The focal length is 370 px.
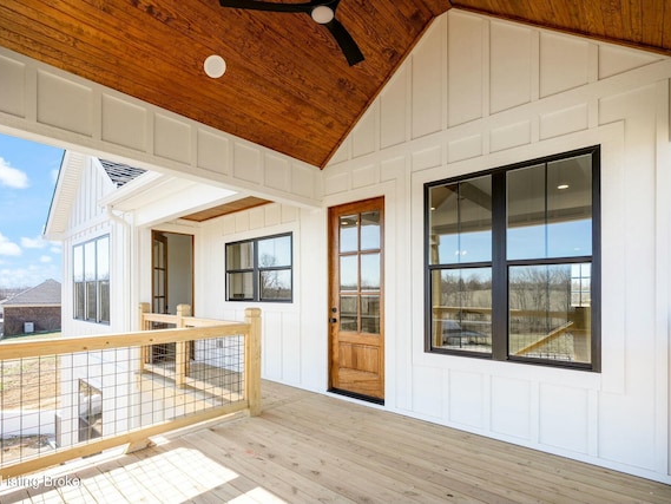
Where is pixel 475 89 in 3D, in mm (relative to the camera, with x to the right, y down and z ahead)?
(1375, -1600, 3645)

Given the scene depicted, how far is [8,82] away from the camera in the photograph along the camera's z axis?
8.12 feet

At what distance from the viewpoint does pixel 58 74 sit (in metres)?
2.70

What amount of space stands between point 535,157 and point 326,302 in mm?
2876

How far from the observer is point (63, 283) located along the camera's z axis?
31.0ft

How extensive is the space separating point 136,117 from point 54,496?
2877 millimetres

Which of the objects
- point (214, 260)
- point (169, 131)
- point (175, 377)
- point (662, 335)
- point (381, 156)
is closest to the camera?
point (662, 335)

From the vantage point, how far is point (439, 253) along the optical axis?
385cm

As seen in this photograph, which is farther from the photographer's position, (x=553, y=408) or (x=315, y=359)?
(x=315, y=359)

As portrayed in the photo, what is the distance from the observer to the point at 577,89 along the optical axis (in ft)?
10.2

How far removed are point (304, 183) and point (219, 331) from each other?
211 cm

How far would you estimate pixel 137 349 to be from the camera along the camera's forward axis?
6.08 meters

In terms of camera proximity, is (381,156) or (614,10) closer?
(614,10)

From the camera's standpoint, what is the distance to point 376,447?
3219 millimetres

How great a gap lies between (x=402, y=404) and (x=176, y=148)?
350 cm

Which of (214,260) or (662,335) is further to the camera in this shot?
(214,260)

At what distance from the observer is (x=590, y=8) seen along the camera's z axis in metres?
2.79

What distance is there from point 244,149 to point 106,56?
1502 millimetres

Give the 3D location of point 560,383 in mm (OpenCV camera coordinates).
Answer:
(1845, 1073, 3057)

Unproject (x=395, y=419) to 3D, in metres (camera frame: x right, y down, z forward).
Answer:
(0.63, 1.76, 3.88)

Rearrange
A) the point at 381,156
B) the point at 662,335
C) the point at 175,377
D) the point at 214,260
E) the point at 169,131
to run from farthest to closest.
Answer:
the point at 214,260 > the point at 175,377 > the point at 381,156 > the point at 169,131 > the point at 662,335

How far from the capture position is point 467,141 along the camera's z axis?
3.67 m

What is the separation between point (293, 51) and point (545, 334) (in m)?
3.44
